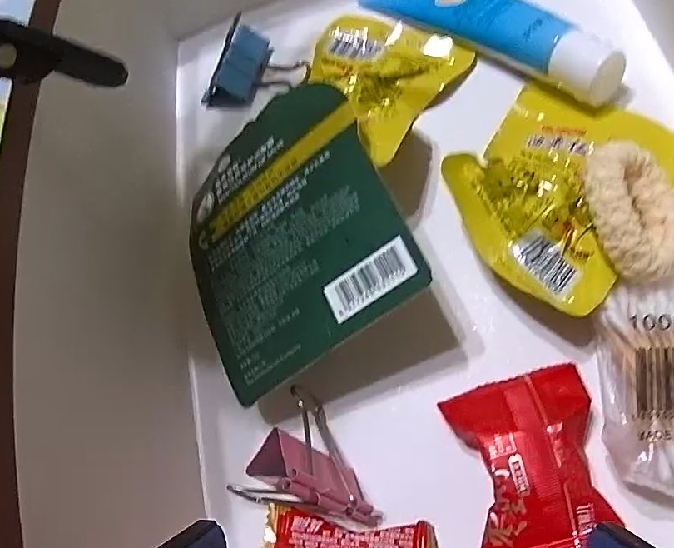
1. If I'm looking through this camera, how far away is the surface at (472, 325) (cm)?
around 23.2 cm
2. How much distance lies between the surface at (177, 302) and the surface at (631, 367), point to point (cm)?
around 18.8 cm
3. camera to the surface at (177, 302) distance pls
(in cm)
around 27.1 cm
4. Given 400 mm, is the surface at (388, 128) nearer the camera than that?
yes
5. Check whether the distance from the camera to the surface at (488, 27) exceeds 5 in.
yes
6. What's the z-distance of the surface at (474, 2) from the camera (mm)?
around 269 mm
